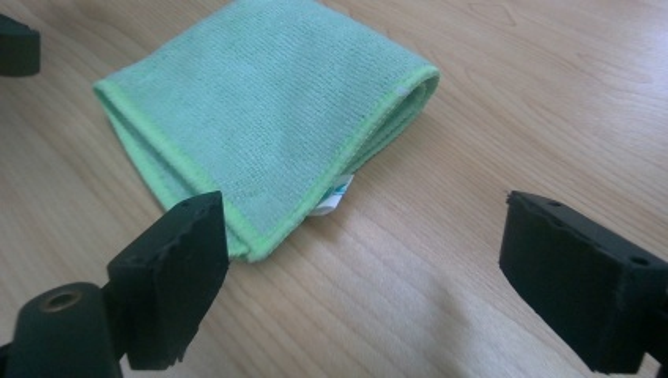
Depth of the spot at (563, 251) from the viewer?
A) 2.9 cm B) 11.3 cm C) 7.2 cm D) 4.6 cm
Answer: C)
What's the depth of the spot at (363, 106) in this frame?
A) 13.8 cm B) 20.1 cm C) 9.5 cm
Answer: A)
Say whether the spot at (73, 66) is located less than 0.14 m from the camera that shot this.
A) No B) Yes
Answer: A)
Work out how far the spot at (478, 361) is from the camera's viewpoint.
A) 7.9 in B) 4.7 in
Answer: B)
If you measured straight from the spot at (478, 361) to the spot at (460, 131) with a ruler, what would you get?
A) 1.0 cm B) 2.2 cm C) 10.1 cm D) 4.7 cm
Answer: C)
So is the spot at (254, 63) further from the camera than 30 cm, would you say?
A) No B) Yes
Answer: A)
